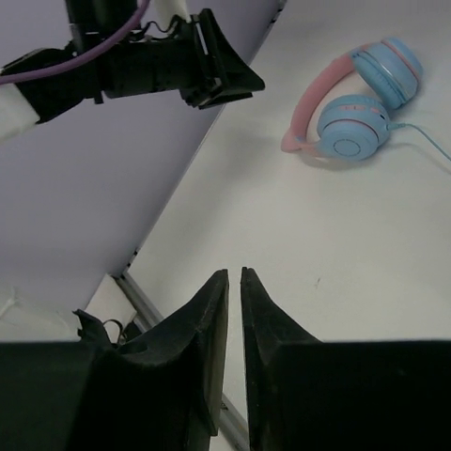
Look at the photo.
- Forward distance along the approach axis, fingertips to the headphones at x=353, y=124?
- 11.2in
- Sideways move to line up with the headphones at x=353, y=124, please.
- right 5.1in
